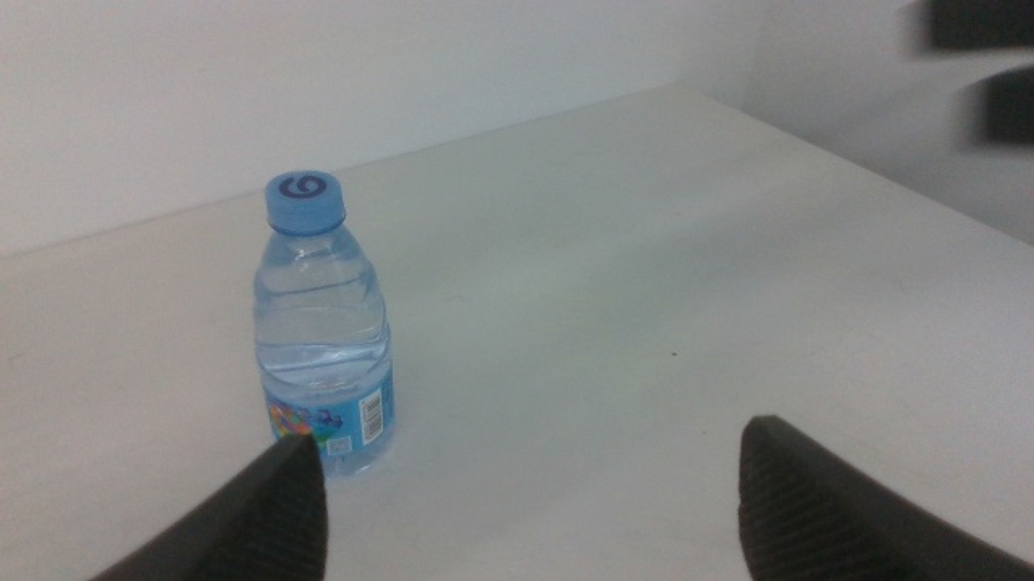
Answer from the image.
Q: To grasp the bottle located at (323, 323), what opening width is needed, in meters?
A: 0.060 m.
